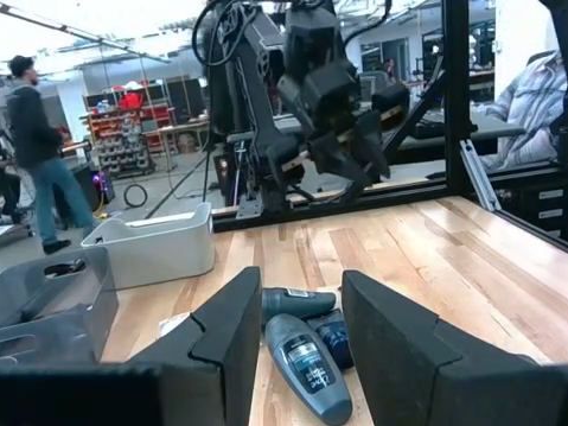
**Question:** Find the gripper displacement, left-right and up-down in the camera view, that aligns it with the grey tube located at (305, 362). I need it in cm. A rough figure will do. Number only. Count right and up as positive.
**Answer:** [+2, -14]

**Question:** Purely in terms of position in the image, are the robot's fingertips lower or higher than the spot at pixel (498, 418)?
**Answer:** higher

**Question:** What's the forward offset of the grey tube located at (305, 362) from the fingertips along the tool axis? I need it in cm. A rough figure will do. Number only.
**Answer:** 13

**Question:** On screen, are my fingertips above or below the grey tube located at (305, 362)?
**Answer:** above

